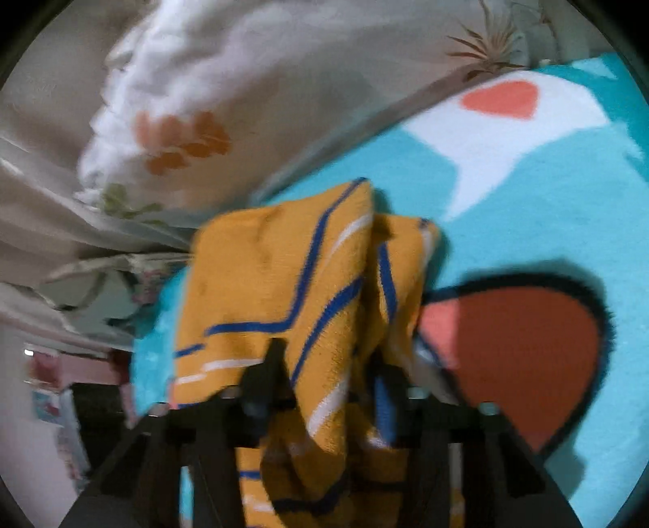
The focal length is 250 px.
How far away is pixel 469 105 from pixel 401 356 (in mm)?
163

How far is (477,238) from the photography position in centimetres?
10.8

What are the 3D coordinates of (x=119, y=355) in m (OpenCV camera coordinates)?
(-1.106, 0.416, 0.991)

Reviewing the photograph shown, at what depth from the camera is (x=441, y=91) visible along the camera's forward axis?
0.405ft

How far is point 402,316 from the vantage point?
0.113 metres

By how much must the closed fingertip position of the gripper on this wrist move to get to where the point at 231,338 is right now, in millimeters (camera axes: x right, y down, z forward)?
(-59, 1, 20)

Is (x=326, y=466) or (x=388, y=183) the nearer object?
(x=326, y=466)

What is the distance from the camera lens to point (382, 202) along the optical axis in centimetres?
15.0

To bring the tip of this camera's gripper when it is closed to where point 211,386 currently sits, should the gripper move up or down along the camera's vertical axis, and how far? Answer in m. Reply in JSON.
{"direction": "down", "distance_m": 0.034}

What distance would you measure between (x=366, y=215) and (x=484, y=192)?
68 millimetres

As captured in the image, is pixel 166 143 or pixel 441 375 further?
pixel 166 143

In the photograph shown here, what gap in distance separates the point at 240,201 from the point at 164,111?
0.405 ft

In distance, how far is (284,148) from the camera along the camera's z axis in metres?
0.167

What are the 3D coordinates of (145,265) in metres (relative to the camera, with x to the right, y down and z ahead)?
(-0.316, -0.025, 0.370)

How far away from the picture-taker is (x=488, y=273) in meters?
0.102

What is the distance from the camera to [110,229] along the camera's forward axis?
0.283m

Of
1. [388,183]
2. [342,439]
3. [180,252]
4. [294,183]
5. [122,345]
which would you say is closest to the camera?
[342,439]

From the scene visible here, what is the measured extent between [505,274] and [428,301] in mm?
43

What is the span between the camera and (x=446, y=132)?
0.124 m

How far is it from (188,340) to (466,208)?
0.704 ft

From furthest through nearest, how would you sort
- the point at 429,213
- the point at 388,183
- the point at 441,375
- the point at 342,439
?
the point at 388,183 → the point at 429,213 → the point at 441,375 → the point at 342,439

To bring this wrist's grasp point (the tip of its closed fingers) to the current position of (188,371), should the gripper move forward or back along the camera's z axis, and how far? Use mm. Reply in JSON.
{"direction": "forward", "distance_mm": 36}

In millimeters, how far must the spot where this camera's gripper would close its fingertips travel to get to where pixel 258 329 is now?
41

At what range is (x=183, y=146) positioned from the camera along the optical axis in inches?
5.48

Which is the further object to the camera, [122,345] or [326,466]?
[122,345]

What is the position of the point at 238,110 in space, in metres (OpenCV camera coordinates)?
(-0.051, -0.104, 0.123)

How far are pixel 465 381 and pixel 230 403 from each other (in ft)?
0.342
